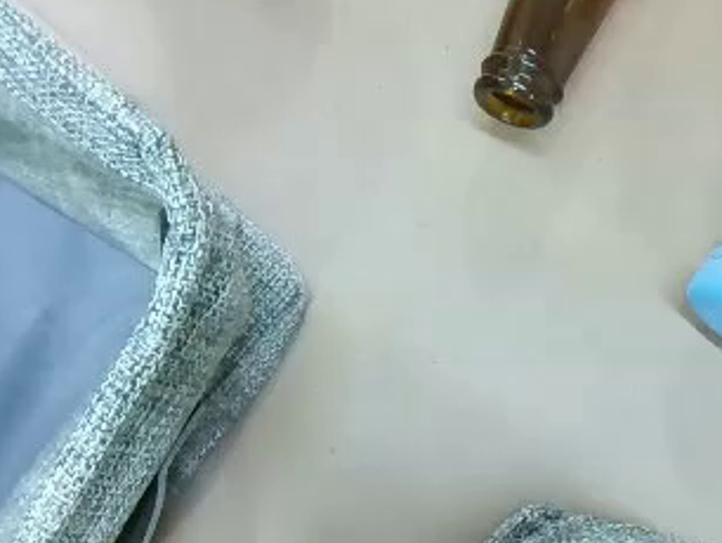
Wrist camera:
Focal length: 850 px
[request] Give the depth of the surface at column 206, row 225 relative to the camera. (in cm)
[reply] 16.7 cm
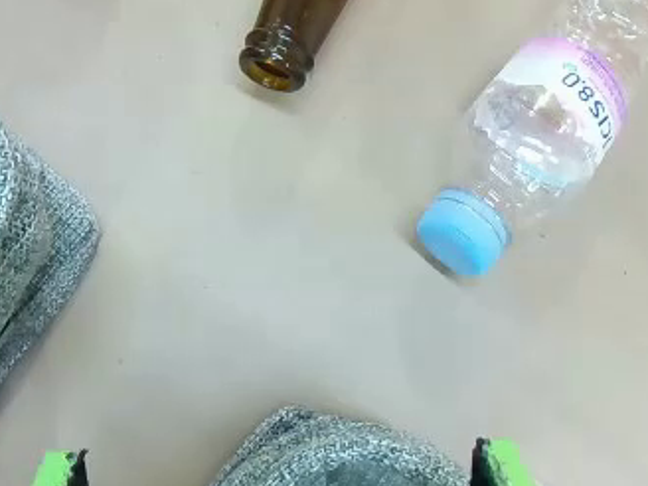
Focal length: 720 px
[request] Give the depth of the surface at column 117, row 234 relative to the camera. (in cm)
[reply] 26.2 cm
